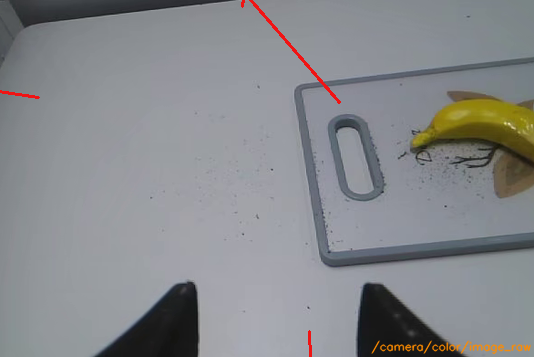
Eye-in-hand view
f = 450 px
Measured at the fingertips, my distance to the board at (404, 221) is 284 mm.
